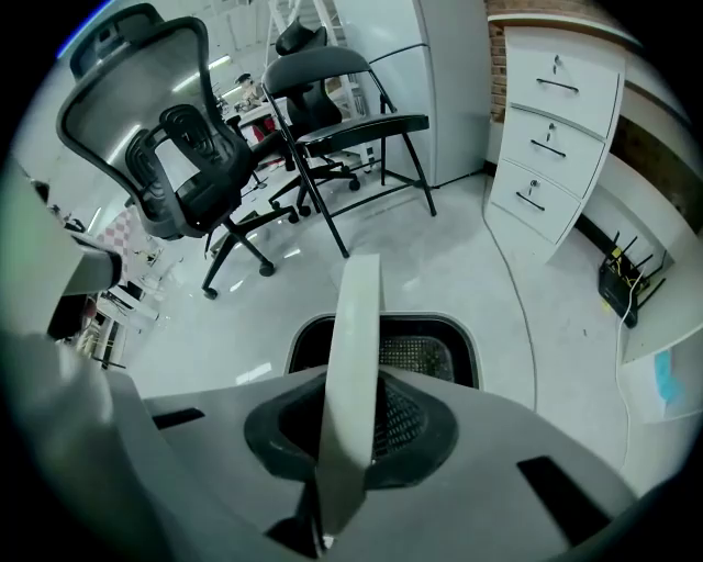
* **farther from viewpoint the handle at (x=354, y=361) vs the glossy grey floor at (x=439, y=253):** glossy grey floor
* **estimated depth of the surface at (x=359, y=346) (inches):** 3.7
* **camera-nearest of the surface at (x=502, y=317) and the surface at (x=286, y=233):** surface at (x=502, y=317)
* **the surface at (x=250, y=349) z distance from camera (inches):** 20.4
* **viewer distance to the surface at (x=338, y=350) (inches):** 3.7
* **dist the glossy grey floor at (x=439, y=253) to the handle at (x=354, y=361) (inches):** 23.1
